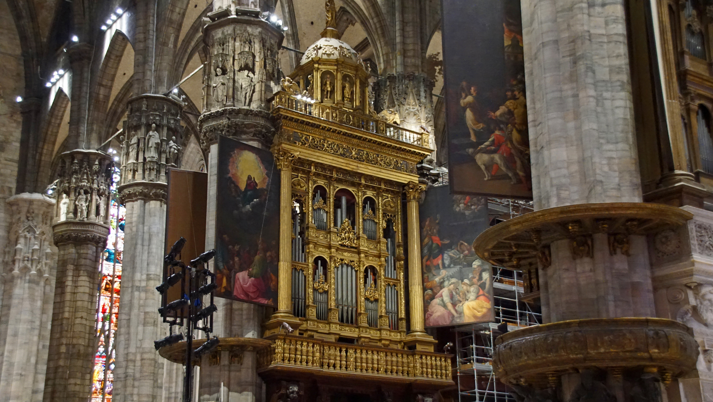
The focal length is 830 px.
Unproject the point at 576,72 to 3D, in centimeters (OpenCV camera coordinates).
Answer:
(259, -152, 980)

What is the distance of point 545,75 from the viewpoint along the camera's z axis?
32.7 ft

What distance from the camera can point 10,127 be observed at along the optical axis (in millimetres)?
26922

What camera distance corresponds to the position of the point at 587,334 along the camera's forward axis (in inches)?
334

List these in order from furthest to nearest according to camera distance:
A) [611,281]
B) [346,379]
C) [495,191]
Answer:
[346,379]
[495,191]
[611,281]

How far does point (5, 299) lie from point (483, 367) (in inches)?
574

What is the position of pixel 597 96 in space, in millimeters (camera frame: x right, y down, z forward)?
(2814, -1218, 9703)

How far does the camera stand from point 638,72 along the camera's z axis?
10195 millimetres

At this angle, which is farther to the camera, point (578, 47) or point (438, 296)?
point (438, 296)

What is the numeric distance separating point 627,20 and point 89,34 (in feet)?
67.3

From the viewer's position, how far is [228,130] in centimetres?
1756

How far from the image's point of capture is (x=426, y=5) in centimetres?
2264

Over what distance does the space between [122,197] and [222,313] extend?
7.23 meters

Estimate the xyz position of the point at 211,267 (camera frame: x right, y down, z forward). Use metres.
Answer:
(-2.83, 1.31, 16.27)

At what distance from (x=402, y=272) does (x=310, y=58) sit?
5.48m

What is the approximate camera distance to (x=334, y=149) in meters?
18.7

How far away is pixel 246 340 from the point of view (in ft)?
51.8

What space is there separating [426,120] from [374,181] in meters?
2.96

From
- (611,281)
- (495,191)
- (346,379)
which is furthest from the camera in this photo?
(346,379)

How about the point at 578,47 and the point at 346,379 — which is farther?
the point at 346,379

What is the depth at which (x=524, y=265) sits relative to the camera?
36.1ft

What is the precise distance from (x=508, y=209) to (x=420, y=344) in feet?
21.1

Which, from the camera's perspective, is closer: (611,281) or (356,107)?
(611,281)
